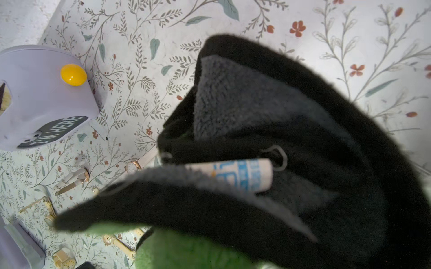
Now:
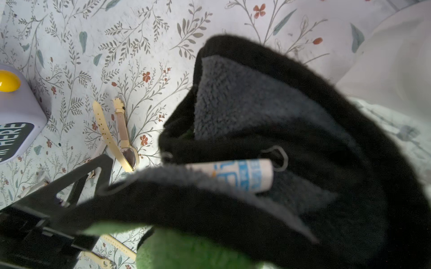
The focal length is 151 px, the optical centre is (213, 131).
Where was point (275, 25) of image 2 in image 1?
[370, 89]
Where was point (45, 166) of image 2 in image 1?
[87, 154]
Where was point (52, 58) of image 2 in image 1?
[115, 56]
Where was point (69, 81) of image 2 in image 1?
[129, 82]
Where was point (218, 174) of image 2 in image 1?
moved
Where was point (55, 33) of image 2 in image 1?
[124, 32]
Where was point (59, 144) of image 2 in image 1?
[106, 138]
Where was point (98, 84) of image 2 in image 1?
[161, 93]
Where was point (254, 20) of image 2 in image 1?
[348, 78]
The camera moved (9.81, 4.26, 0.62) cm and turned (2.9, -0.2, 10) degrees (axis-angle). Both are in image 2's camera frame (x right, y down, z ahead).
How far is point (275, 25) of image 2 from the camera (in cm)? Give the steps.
Match in image 1: (370, 89)
Lens distortion: small, but non-square pixels can throw off triangulation
Estimated depth ≈ 16.4 cm
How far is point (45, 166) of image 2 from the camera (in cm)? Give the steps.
Match in image 1: (87, 154)
Lens distortion: small
With the camera's turn undone = (87, 154) rotated by (-2.9, 0.2, -10) degrees = (93, 184)
Disparity in x = 93 - 45 = 48 px
Pixels from centre = 93 - 213 = -120 px
Depth = (focal length * move right - pixels from centre * move ahead) / disparity = (151 * 9.81 - (-120) * 0.62) / 48 = (1481.31 - (-74.4)) / 48 = 1555.71 / 48 = 32.4 cm
